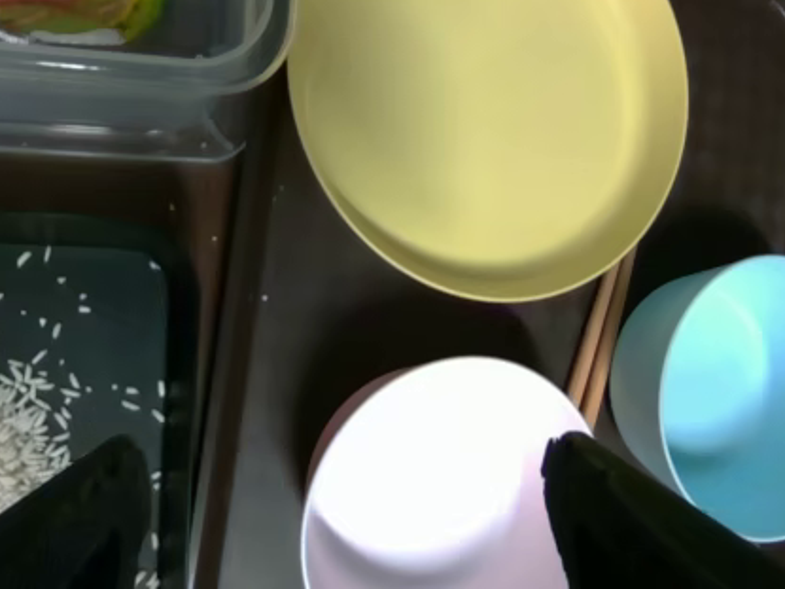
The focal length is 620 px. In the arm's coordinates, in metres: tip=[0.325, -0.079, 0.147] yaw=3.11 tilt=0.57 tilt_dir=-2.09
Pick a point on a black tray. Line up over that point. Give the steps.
Black tray: pixel (125, 345)
Where the gripper would land: (228, 350)
Error right in the picture ~ -0.038 m
Error up in the picture ~ 0.003 m
Picture right, in the arm's axes = (cos(yaw), sin(yaw)) = (cos(3.11), sin(3.11)) = (-1.000, 0.032)
Picture up, in the arm's axes = (-sin(yaw), cos(yaw)) = (-0.032, -1.000)
Move = error right * picture right + error up * picture up = -0.038 * (-1.000, 0.032) + 0.003 * (-0.032, -1.000) = (0.038, -0.004) m
Target = tip + move = (0.325, -0.079) + (0.038, -0.004) = (0.363, -0.083) m
Distance to move = sqrt(0.038**2 + (-0.004)**2) = 0.038 m
Lined up to begin with (within 0.02 m)? 0.038 >= 0.02, so no
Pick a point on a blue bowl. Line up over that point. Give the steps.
Blue bowl: pixel (744, 362)
Where the gripper would land: (228, 350)
Error right in the picture ~ 0.253 m
Error up in the picture ~ -0.012 m
Picture right, in the arm's axes = (cos(yaw), sin(yaw)) = (cos(3.11), sin(3.11)) = (-1.000, 0.032)
Picture up, in the arm's axes = (-sin(yaw), cos(yaw)) = (-0.032, -1.000)
Move = error right * picture right + error up * picture up = 0.253 * (-1.000, 0.032) + (-0.012) * (-0.032, -1.000) = (-0.253, 0.020) m
Target = tip + move = (0.325, -0.079) + (-0.253, 0.020) = (0.072, -0.059) m
Distance to move = sqrt((-0.253)**2 + 0.020**2) = 0.254 m
Lined up to begin with (within 0.02 m)? 0.254 >= 0.02, so no
